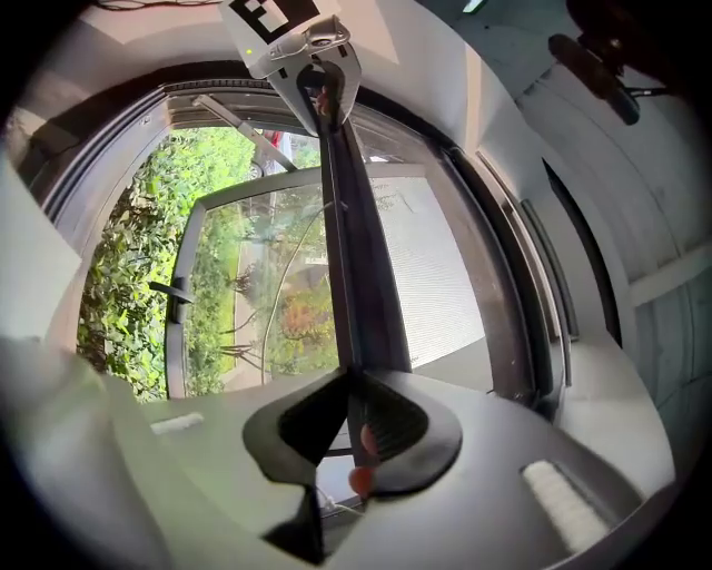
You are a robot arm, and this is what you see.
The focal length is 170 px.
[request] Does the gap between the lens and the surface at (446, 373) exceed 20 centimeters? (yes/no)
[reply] Yes
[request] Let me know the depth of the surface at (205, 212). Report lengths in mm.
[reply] The depth is 421 millimeters.
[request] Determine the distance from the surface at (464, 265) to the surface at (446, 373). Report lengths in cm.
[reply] It's about 25.6 centimeters.
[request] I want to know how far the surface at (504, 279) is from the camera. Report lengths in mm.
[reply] Looks like 285 millimeters.
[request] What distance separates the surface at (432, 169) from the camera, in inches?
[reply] That's 16.9 inches.
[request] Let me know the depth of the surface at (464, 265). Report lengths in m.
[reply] Around 0.371 meters.
